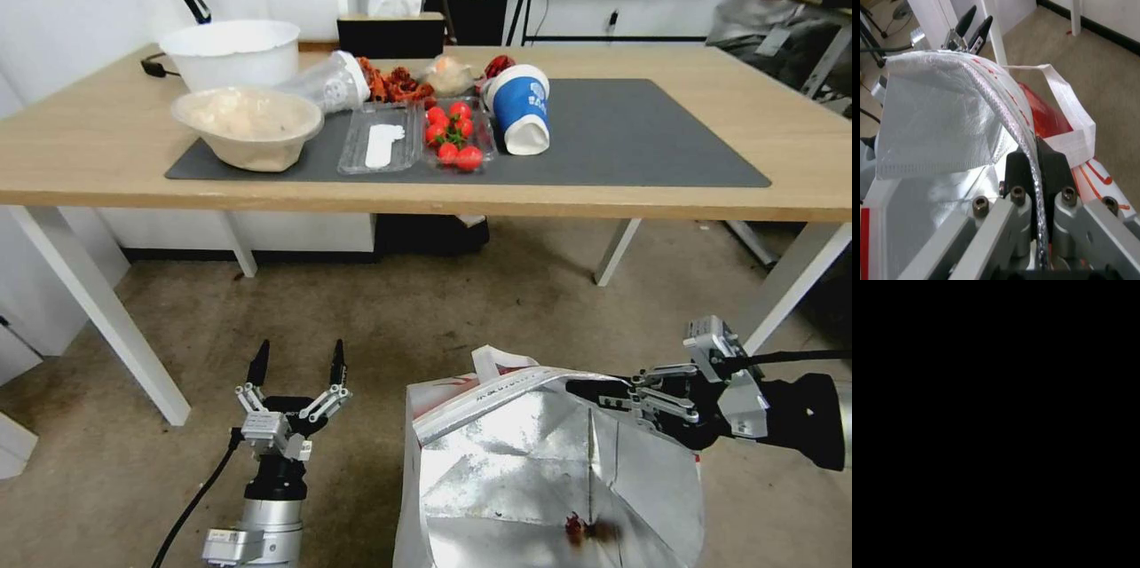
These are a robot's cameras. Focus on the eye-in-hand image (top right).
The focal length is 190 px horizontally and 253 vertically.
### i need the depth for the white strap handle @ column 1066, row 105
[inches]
8.3

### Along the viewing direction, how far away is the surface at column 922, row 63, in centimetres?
15.6

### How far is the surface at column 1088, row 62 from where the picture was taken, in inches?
39.8

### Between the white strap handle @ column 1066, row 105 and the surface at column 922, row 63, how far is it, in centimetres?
15.0

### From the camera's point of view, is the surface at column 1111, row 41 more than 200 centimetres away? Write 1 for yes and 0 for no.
0

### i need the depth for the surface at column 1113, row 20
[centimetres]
95.8

